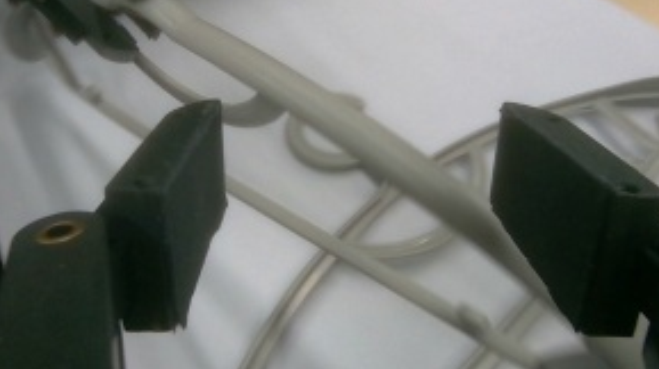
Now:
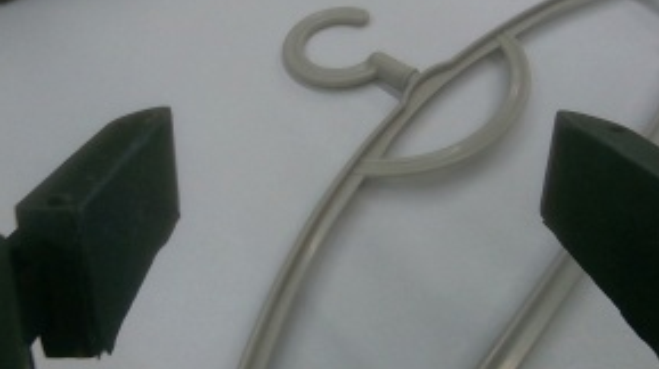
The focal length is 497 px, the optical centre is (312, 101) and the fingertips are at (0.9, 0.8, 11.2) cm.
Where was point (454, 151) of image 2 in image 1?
[415, 245]
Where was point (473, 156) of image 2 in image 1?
[428, 252]
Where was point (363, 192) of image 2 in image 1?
[336, 269]
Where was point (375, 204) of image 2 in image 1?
[345, 280]
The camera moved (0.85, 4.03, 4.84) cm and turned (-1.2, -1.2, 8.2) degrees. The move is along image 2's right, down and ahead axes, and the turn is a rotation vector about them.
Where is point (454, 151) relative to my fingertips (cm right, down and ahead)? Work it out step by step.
Match in image 1: (415, 245)
Lens distortion: small
With the camera's turn undone = (415, 245) rotated by (1.2, 1.2, -8.2) degrees = (444, 218)
Disparity in y = 218 − 151 = 67 px
Pixels from centre = 218 − 101 = 117 px
Depth = (focal length × move down − pixels from centre × move ahead) ÷ disparity = (497 × 4.03 − 117 × 4.84) ÷ 67 = (2002.91 − 566.28) ÷ 67 = 1436.63 ÷ 67 = 21.4 cm
Right of the camera = (x − centre x) × depth ÷ focal length = (454 − 312) × 21.4 ÷ 497 = 6.1 cm
Down from the camera = (y − centre y) × depth ÷ focal length = (151 − 101) × 21.4 ÷ 497 = 2.2 cm
From the fingertips = (right, down, depth) − fingertips = (6.1, 2.2, 21.4) − (0.9, 0.8, 11.2) = (5.2, 1.4, 10.2) cm
Would closing now pinch that exact spot? no
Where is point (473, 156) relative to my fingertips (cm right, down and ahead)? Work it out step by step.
Match in image 1: (428, 252)
Lens distortion: small
With the camera's turn undone = (428, 252) rotated by (1.2, 1.2, -8.2) degrees = (458, 223)
Disparity in y = 223 − 156 = 67 px
Pixels from centre = 223 − 101 = 122 px
Depth = (focal length × move down − pixels from centre × move ahead) ÷ disparity = (497 × 4.03 − 122 × 4.84) ÷ 67 = (2002.91 − 590.48) ÷ 67 = 1412.43 ÷ 67 = 21.1 cm
Right of the camera = (x − centre x) × depth ÷ focal length = (473 − 312) × 21.1 ÷ 497 = 6.8 cm
Down from the camera = (y − centre y) × depth ÷ focal length = (156 − 101) × 21.1 ÷ 497 = 2.3 cm
From the fingertips = (right, down, depth) − fingertips = (6.8, 2.3, 21.1) − (0.9, 0.8, 11.2) = (5.9, 1.5, 9.9) cm
Would closing now pinch that exact spot? no
